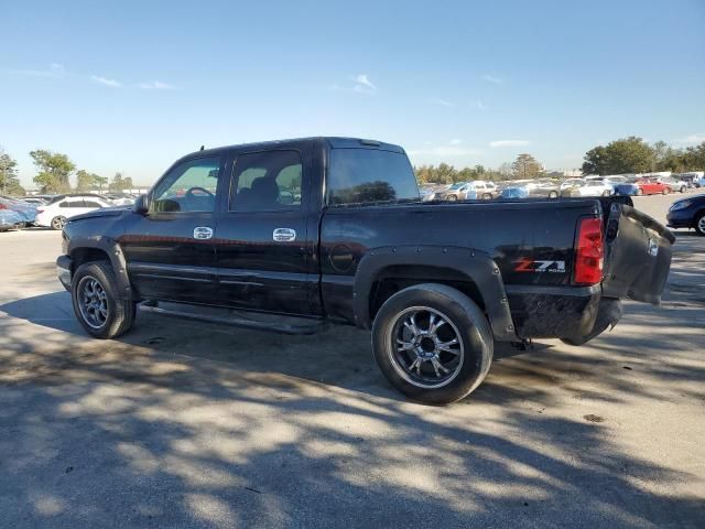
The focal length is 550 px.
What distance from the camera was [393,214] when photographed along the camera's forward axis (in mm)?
3898

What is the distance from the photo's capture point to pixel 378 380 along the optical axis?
4.32 m

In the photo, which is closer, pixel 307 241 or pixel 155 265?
pixel 307 241

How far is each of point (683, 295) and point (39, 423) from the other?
7.08m

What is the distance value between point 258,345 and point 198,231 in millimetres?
1266

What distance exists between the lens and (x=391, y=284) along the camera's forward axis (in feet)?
13.6

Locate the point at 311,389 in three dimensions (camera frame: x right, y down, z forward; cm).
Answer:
(-31, 95, 418)

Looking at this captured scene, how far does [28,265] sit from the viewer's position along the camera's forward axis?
12070 mm

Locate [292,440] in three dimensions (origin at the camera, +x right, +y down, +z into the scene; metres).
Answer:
(-0.37, 1.07, 3.37)

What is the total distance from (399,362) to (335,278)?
0.80m

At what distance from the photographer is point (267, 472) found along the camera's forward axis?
2994 mm

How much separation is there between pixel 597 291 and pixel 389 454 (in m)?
1.61

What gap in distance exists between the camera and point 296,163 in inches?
177

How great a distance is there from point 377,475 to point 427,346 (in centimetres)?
119

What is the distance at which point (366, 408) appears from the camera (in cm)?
381

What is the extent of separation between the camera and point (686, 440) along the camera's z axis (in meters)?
3.19

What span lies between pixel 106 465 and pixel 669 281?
7.68m

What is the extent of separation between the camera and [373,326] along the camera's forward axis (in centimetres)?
395

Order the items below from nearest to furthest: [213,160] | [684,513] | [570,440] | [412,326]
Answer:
[684,513] → [570,440] → [412,326] → [213,160]

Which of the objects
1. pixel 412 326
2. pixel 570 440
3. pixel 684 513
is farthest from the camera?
pixel 412 326

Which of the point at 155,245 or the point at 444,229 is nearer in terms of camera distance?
the point at 444,229

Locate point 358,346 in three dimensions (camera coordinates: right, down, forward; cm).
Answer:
(6, 79, 527)
